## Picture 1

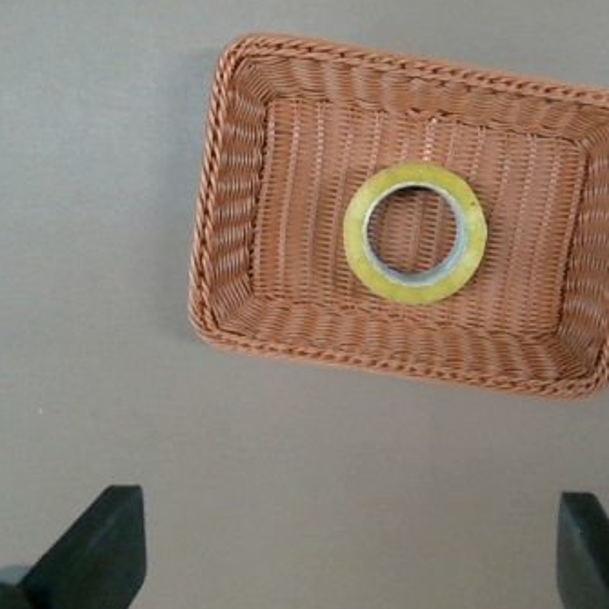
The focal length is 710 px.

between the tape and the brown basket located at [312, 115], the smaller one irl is the tape.
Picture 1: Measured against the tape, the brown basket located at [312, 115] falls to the left in the image.
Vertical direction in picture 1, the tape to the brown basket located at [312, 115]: up.
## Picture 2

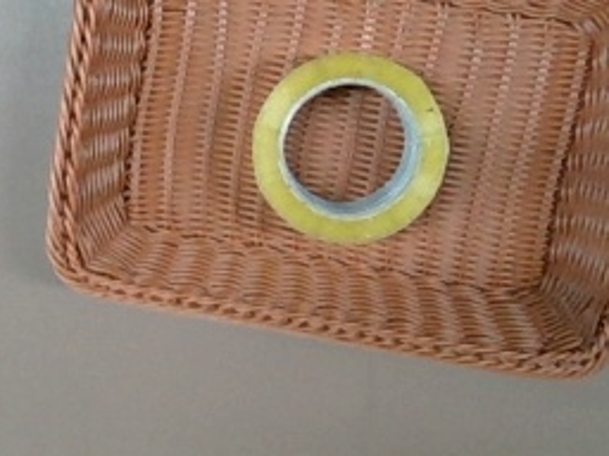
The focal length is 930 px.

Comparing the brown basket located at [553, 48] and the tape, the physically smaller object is the tape.
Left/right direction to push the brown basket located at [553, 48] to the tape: left.
